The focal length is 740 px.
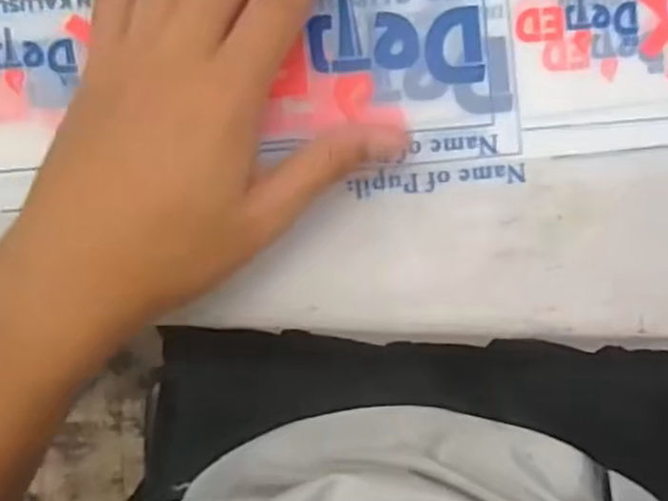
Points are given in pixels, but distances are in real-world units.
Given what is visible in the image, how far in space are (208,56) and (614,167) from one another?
6.98 inches

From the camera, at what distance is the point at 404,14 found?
0.33m

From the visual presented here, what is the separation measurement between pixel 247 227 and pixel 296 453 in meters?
0.21

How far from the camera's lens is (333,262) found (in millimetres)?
342

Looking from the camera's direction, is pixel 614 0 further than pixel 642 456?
No

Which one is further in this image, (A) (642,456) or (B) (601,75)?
(A) (642,456)

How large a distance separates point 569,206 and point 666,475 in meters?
0.30

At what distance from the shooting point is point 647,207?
32.4 centimetres

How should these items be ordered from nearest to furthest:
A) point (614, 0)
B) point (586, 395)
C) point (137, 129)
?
1. point (137, 129)
2. point (614, 0)
3. point (586, 395)

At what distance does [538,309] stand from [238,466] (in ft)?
0.74

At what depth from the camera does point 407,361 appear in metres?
0.51

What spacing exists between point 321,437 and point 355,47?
0.805 feet

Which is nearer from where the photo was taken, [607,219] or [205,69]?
[205,69]

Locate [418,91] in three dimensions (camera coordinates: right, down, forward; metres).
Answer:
(0.039, -0.070, 0.331)

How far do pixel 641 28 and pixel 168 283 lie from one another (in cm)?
22.9

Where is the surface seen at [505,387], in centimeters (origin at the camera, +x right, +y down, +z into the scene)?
(11.9, 9.5, 49.3)

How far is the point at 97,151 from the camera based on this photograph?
0.29 m

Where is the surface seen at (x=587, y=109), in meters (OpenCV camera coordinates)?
(0.115, -0.064, 0.323)

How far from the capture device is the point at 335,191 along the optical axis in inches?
13.30

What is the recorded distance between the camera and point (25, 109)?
34.8 centimetres

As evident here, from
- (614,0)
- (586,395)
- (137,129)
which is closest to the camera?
(137,129)

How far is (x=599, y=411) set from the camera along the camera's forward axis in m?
0.50

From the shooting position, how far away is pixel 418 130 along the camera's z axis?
33.2 cm
